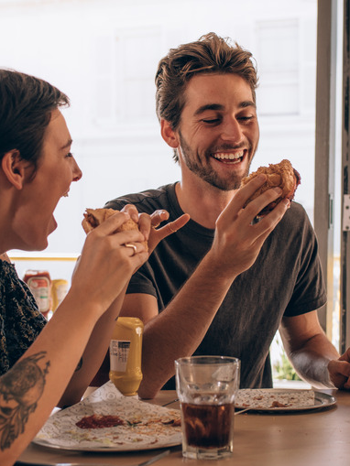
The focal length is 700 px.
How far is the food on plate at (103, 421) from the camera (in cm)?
124.2
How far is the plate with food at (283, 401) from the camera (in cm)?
146.4
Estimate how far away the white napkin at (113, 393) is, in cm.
150.3
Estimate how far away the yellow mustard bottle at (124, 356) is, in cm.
157.7
